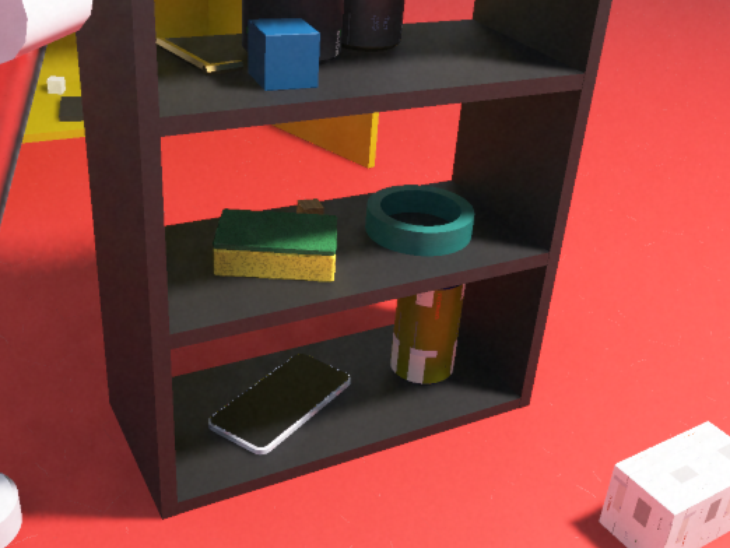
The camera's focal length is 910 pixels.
Weighing the sponge at (x=276, y=245) against the phone at (x=278, y=403) for camera distance, the nearer is the sponge.
The z-distance from the camera to the spot at (x=529, y=380) is 0.91 m.
A straight line from the spot at (x=242, y=491) to the sponge at (x=276, y=245) would be 0.22 m long.
Along the camera's viewing axis, the block at (x=283, y=53) is 0.64 m out.
